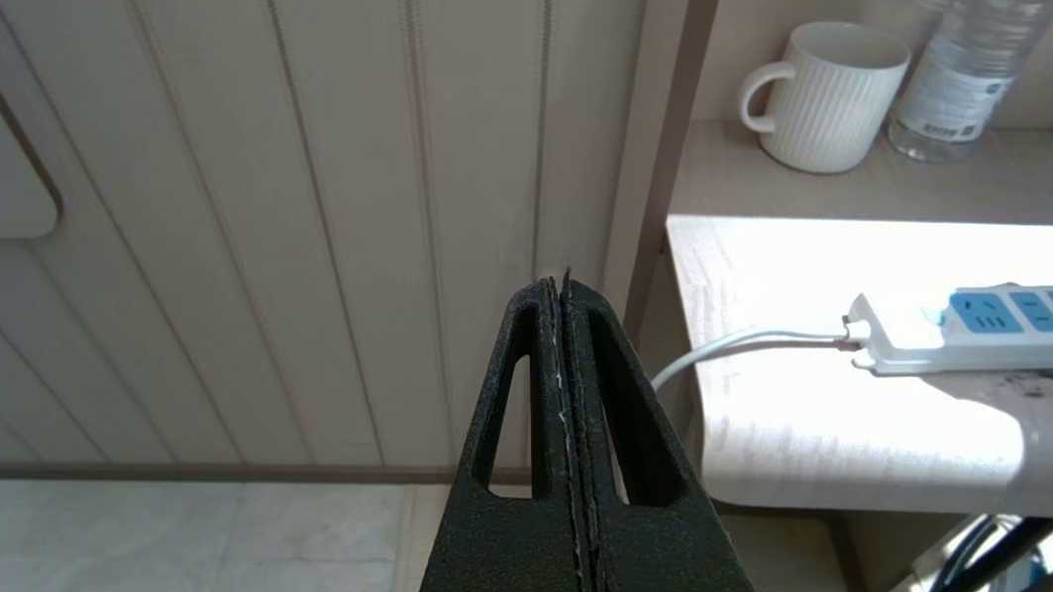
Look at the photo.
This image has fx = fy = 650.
Input: The power strip located at (1007, 327) vs the mug located at (840, 71), which is nearer the lens?
Output: The power strip
Input: I'm about to grab the mug located at (840, 71). How wide is it?
Output: About 10.2 cm
Input: Checking: how far is the bottle label located at (950, 99) from my camera right now?
Output: About 50.9 cm
